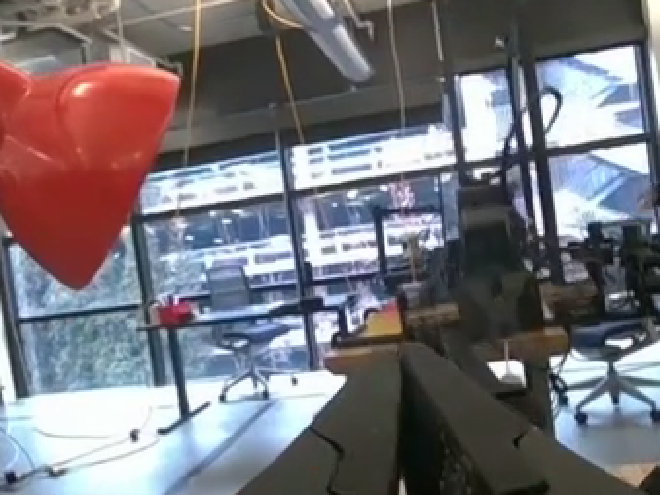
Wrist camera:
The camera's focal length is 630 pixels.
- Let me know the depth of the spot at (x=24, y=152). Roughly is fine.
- 0.3 m
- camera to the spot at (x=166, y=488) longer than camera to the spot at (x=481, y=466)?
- Yes
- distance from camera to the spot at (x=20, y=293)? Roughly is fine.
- 5.7 m
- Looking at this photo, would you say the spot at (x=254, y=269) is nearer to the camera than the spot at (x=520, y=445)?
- No
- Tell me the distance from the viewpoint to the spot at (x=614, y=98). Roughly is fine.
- 4.7 m
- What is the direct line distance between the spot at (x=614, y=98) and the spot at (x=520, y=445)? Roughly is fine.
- 5.2 m
